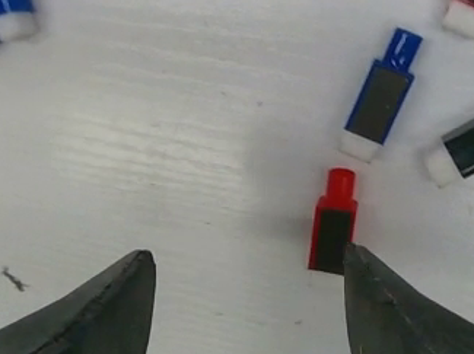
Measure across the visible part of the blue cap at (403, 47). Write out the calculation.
Real size ~ 1.1 cm
Edges: (394, 69), (410, 33)
Size in the image = sqrt((410 - 394)**2 + (69 - 33)**2) = 39 px
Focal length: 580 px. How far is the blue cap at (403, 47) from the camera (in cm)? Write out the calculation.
Depth = focal length * real size / size in the image = 580 * 1.1 / 39 = 16.4 cm
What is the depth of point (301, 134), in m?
0.19
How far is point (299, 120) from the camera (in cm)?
18.8
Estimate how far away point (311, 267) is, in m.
0.19
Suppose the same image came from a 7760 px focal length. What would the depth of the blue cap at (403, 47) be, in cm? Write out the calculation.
Depth = focal length * real size / size in the image = 7760 * 1.1 / 39 = 218.9 cm
